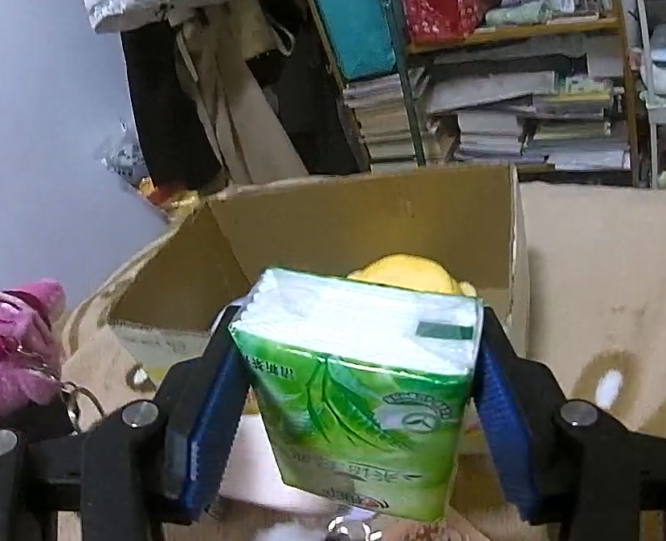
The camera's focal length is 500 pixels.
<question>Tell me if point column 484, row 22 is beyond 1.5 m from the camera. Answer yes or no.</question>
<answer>no</answer>
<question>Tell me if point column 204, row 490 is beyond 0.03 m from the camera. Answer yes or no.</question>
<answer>yes</answer>
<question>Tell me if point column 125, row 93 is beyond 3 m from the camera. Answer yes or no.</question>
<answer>no</answer>
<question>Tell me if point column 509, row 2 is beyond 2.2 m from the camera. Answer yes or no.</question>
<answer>no</answer>
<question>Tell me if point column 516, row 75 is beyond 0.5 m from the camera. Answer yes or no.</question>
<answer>yes</answer>
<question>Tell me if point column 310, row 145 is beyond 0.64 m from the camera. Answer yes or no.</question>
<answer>yes</answer>
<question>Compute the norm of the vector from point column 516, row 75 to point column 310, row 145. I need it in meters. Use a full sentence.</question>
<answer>As the crow flies, point column 516, row 75 to point column 310, row 145 is 0.566 m.</answer>
